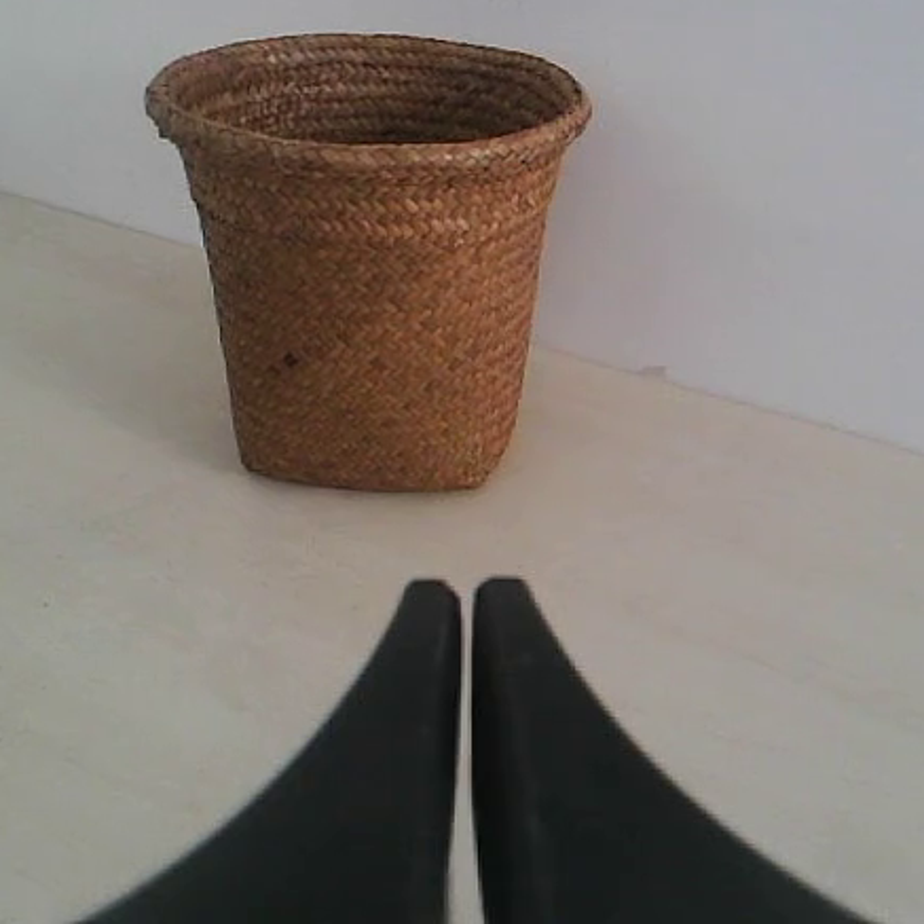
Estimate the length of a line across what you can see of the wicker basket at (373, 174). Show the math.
Physical span ≈ 30.9 cm
Edges: (355, 486), (370, 36)
Apparent span = √((370 - 355)² + (486 - 36)²) = 450 px
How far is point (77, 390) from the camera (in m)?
0.765
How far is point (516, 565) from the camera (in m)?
0.612
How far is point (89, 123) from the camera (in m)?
0.961
